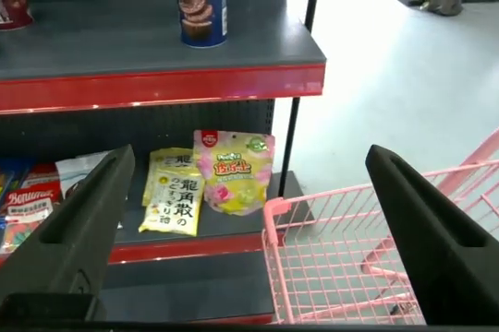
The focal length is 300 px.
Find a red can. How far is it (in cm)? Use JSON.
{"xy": [7, 14], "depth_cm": 45.3}
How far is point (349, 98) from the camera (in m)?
2.058
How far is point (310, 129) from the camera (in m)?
1.829
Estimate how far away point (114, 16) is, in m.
0.517
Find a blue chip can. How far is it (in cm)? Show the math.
Location: (211, 31)
Endpoints: (180, 23), (226, 23)
Apparent size = 226 − 180 = 46 px
Real size ≈ 6.1 cm
Depth = focal length × real size ÷ apparent size = 300 × 6.1 ÷ 46 = 39.8 cm
